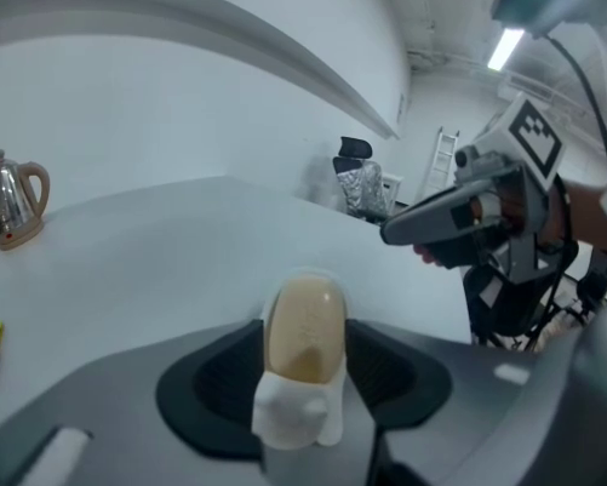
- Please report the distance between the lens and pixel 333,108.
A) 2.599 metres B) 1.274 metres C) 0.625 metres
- B)
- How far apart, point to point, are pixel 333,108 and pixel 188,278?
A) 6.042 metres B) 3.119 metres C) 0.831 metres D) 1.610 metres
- D)
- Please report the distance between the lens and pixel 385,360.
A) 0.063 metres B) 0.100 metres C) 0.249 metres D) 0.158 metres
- A)
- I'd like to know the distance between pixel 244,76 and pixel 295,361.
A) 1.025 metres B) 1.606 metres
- A)
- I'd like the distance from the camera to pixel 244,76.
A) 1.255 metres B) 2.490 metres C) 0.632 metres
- C)
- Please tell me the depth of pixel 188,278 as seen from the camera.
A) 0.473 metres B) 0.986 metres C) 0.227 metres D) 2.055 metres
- C)
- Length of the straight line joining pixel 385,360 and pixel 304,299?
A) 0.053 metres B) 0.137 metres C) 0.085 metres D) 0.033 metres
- C)
